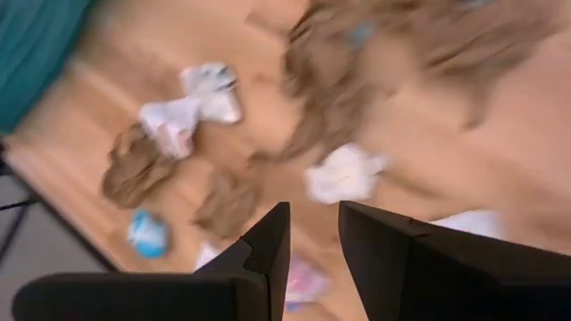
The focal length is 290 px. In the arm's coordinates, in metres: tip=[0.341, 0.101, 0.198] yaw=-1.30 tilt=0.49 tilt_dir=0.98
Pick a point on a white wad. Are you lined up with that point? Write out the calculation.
White wad: at (346, 172)
Going straight down, the gripper lands at: (359, 182)
Error right in the image: about -0.013 m
Error up in the image: about 0.009 m
Image right, in the arm's axes = (cos(yaw), sin(yaw)) = (cos(-1.30), sin(-1.30)) = (0.267, -0.964)
Image up, in the arm's axes = (-sin(yaw), cos(yaw)) = (0.964, 0.267)
Move = error right * image right + error up * image up = -0.013 * (0.267, -0.964) + 0.009 * (0.964, 0.267) = (0.005, 0.015) m
Target = tip + move = (0.341, 0.101) + (0.005, 0.015) = (0.346, 0.116) m
Length of the move = sqrt(0.005^2 + 0.015^2) = 0.016 m
Lined up (within 0.02 m)? 0.016 < 0.02, so yes
